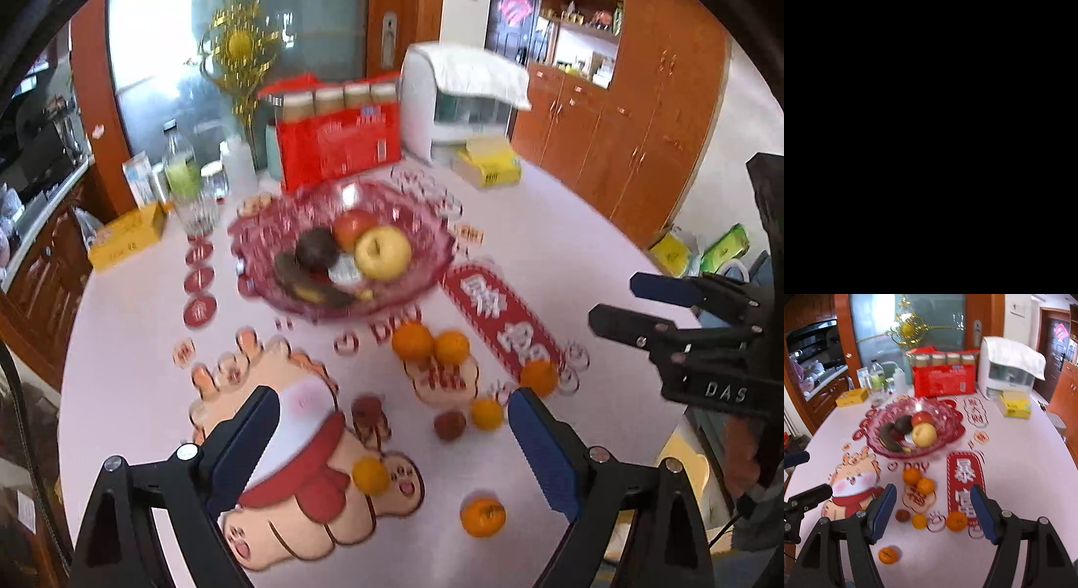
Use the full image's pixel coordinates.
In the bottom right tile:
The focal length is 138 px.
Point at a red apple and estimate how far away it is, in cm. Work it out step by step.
Position in the image: (921, 418)
Opposite edges: (911, 420), (932, 416)
Apparent size = sqrt((932 - 911)**2 + (420 - 416)**2) = 21 px
Actual size ~ 6.5 cm
Depth = focal length * actual size / apparent size = 138 * 6.5 / 21 = 42.7 cm
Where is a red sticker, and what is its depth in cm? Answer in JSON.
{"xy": [953, 482], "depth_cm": 33.5}
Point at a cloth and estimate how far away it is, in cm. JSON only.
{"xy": [1011, 351], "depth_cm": 37.5}
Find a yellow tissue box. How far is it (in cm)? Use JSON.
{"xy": [1015, 406], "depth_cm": 46.6}
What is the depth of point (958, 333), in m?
0.500
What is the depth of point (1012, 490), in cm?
30.6
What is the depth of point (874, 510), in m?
0.080
